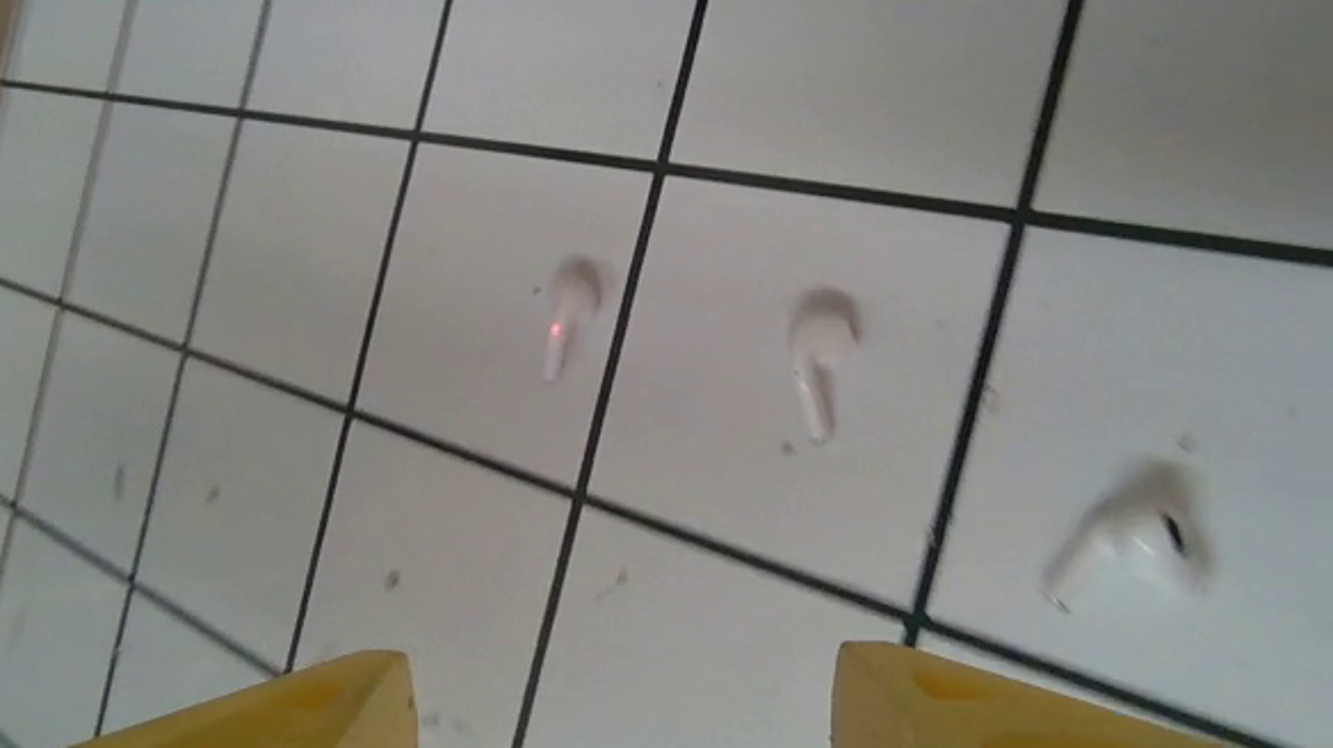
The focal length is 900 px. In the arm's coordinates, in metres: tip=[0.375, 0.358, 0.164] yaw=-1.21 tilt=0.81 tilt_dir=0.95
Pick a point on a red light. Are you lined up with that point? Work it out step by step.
Red light: pixel (558, 324)
Where the gripper would land if lowered vertically: (929, 594)
Offset right in the picture ≈ -0.102 m
Offset up in the picture ≈ 0.080 m
Picture right, in the arm's axes = (cos(yaw), sin(yaw)) = (cos(-1.21), sin(-1.21)) = (0.353, -0.936)
Picture up, in the arm's axes = (-sin(yaw), cos(yaw)) = (0.936, 0.353)
Move = offset right * picture right + offset up * picture up = -0.102 * (0.353, -0.936) + 0.080 * (0.936, 0.353) = (0.039, 0.124) m
Goal = tip + move = (0.375, 0.358) + (0.039, 0.124) = (0.414, 0.482) m
Distance to move = sqrt(0.039^2 + 0.124^2) = 0.130 m
Lined up (within 0.02 m)? 0.130 >= 0.02, so no
